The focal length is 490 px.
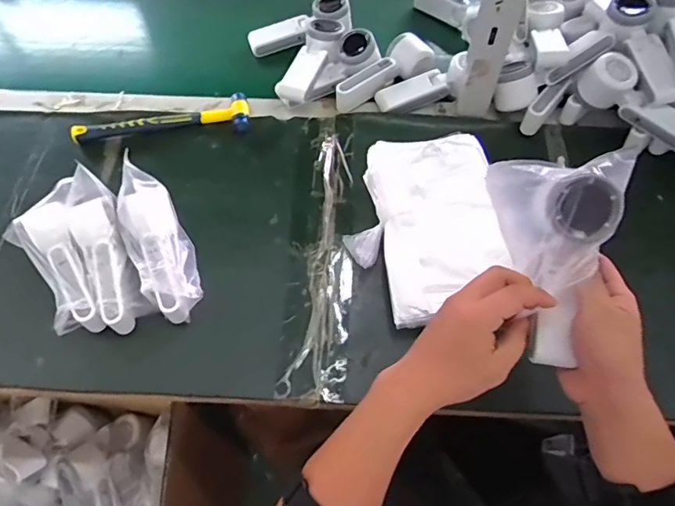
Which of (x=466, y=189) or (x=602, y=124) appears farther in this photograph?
(x=602, y=124)

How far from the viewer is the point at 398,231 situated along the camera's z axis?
55.1cm

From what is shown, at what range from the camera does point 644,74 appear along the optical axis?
0.62 meters

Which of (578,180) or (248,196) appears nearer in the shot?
(578,180)

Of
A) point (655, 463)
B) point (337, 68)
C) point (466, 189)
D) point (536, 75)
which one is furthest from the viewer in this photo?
point (337, 68)

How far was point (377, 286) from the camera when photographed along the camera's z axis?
0.57 meters

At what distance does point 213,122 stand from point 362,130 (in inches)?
8.32

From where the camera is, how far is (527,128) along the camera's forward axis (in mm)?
675

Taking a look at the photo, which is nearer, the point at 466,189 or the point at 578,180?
the point at 578,180

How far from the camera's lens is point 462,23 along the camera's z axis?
2.613ft

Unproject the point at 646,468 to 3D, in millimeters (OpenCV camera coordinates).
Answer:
(239, 167, 375)

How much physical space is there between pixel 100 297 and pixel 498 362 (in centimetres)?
40.9

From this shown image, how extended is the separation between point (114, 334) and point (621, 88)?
689 mm

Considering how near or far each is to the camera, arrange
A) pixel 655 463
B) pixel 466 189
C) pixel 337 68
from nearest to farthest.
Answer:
pixel 655 463 < pixel 466 189 < pixel 337 68

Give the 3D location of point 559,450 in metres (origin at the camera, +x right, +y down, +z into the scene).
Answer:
(0.198, 0.177, 0.433)

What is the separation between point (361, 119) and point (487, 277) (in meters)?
0.37

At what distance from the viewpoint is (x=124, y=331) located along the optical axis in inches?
21.47

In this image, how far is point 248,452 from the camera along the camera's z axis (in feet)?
3.74

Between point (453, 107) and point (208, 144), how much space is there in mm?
351

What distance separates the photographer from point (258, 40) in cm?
77.3

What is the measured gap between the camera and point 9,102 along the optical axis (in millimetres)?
724

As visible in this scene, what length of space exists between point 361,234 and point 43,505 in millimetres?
611

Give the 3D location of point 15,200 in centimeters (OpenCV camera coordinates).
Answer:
(-42.6, -6.9, 64.1)
